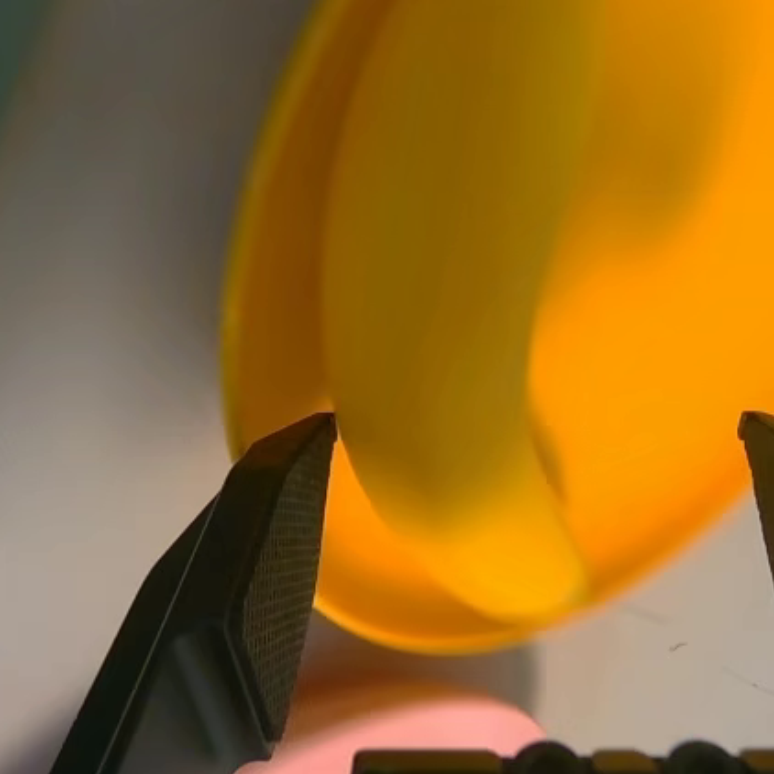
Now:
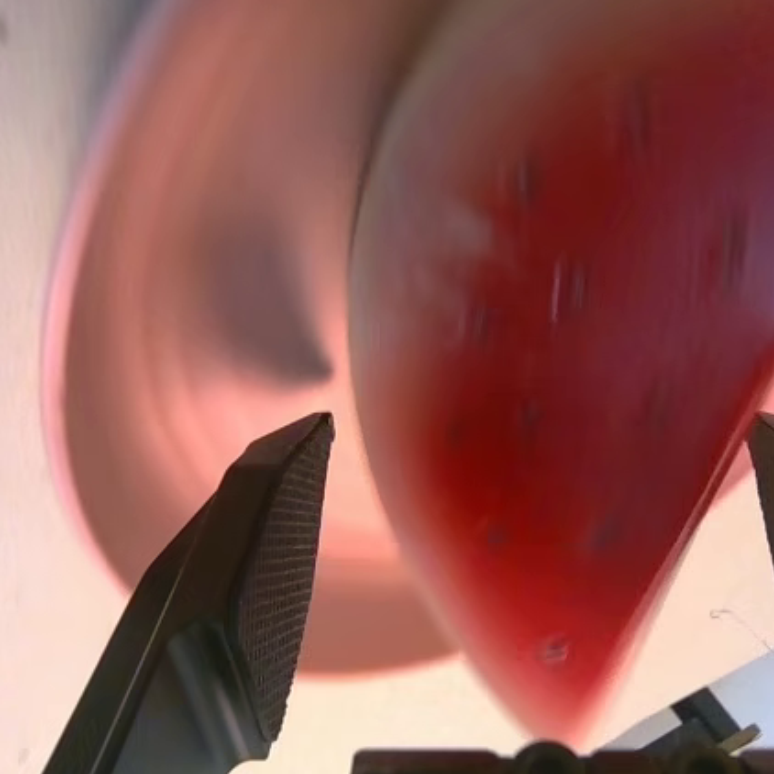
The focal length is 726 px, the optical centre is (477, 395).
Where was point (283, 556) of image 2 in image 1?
on the gripper
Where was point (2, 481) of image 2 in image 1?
out of view
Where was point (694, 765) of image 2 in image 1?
on the gripper
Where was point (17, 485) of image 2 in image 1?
out of view
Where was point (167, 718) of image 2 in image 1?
on the gripper
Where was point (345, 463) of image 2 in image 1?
out of view
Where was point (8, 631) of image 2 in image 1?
out of view
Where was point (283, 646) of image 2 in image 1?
on the gripper
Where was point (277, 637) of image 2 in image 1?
on the gripper
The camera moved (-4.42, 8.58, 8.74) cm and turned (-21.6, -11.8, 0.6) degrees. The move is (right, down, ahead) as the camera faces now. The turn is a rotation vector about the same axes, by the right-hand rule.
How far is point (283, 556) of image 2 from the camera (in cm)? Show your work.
Match in image 1: it moves with the camera, so can't triangulate
Depth by eye ≈ 9.9 cm
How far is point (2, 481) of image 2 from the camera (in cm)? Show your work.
Match in image 1: out of view, so can't triangulate
Depth by eye ≈ 12.3 cm
